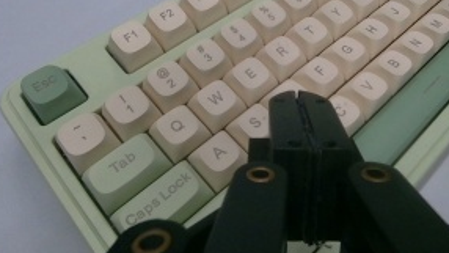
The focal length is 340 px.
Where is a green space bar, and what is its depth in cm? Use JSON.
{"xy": [401, 120], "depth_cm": 13.9}
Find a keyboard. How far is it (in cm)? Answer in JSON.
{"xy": [383, 13], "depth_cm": 17.0}
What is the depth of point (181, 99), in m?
0.139
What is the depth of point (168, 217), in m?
0.113
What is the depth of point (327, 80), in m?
0.145
